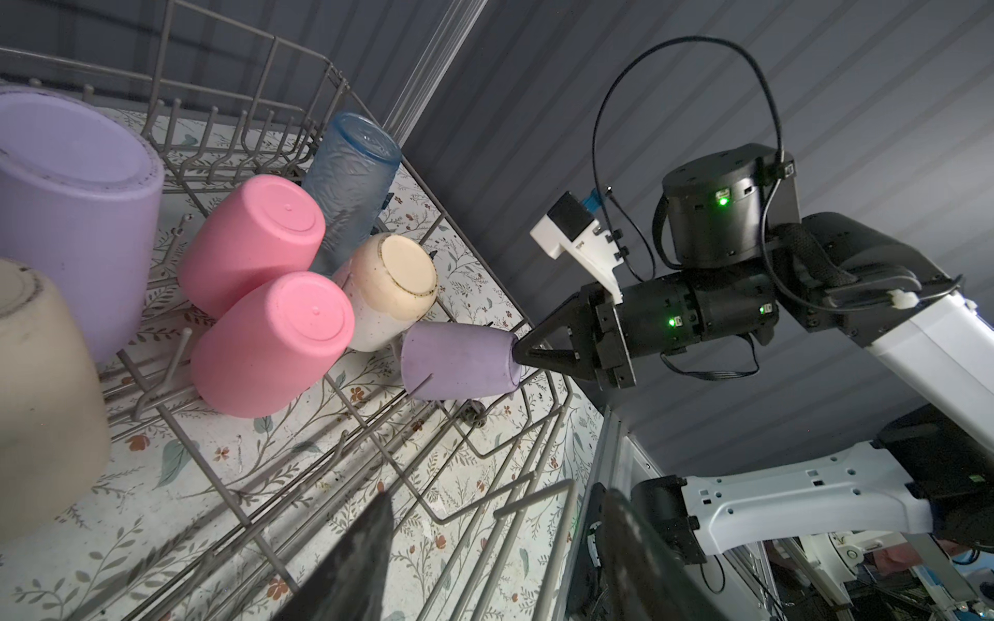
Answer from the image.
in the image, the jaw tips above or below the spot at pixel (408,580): above
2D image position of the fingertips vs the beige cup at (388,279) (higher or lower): lower
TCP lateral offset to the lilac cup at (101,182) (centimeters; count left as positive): 18
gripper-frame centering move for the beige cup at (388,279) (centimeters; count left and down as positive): 9, 3
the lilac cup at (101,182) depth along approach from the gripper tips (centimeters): 11
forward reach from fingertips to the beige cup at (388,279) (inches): 9
